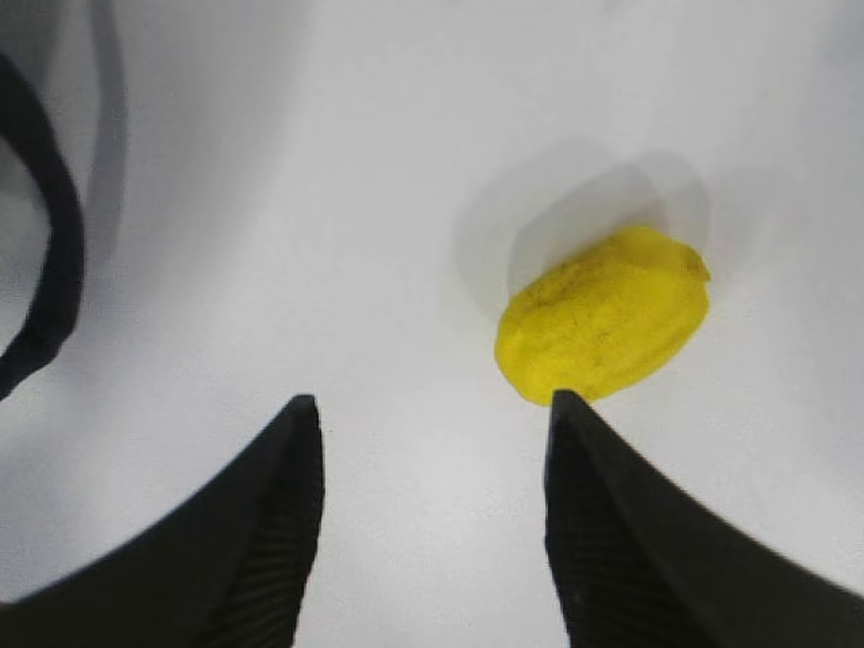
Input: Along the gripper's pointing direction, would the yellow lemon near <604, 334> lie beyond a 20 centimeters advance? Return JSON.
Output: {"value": false}
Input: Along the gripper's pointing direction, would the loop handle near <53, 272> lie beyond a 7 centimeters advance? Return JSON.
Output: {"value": true}
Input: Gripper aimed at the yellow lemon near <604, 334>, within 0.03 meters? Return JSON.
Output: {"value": false}
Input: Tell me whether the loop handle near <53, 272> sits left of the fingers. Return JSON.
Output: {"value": true}
